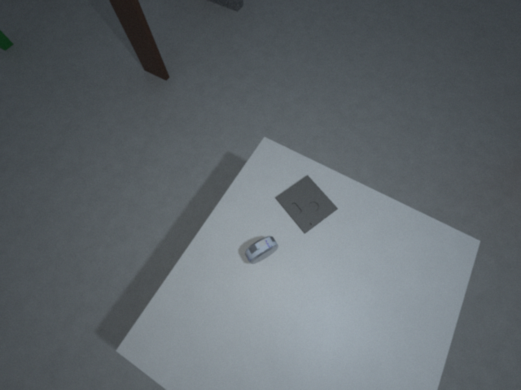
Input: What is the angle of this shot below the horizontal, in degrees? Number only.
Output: 67
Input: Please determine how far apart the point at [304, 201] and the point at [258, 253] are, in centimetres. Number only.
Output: 22.0
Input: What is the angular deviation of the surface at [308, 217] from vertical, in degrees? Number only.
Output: 90
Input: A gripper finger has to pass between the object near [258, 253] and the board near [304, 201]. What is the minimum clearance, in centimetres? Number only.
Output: 8.7
